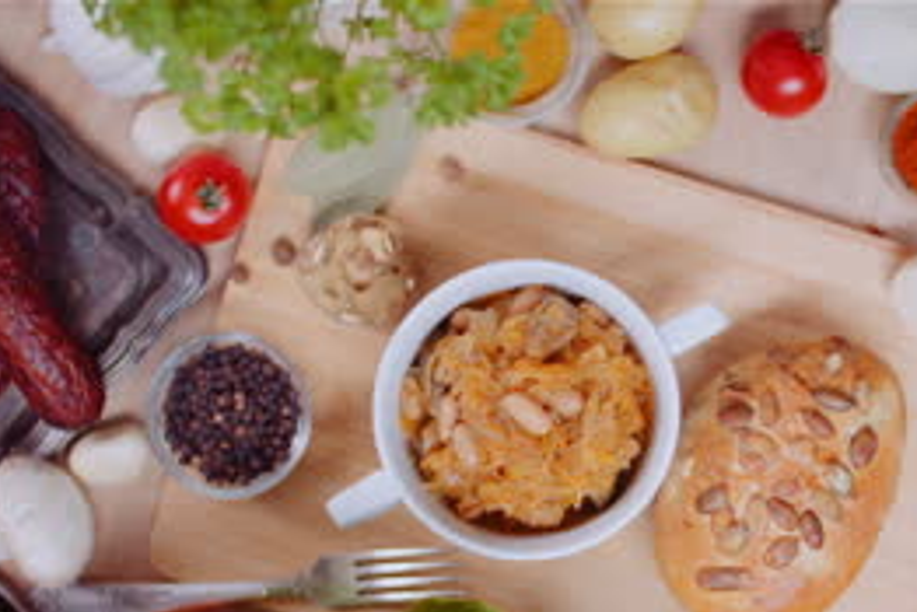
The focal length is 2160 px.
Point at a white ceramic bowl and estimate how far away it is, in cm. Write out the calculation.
Location: (400, 449)
Opposite edges: (327, 505), (722, 316)
Size in the image = √((722 - 327)² + (505 - 316)²) = 438 px
True size ≈ 18.8 cm
Depth = focal length × true size / size in the image = 2160 × 18.8 / 438 = 92.7 cm
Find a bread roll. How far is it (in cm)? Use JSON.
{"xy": [782, 487], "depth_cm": 93.0}
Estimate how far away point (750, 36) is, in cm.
101.0
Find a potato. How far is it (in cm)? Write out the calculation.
Location: (652, 110)
Opposite edges: (582, 131), (715, 85)
Size in the image = √((715 - 582)² + (131 - 85)²) = 141 px
True size ≈ 6.3 cm
Depth = focal length × true size / size in the image = 2160 × 6.3 / 141 = 96.5 cm
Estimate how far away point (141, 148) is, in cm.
99.8
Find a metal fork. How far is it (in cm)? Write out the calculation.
Location: (309, 585)
Opposite edges: (36, 610), (456, 578)
Size in the image = √((456 - 36)² + (610 - 578)²) = 421 px
True size ≈ 18.8 cm
Depth = focal length × true size / size in the image = 2160 × 18.8 / 421 = 96.5 cm
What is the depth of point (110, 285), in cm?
99.3
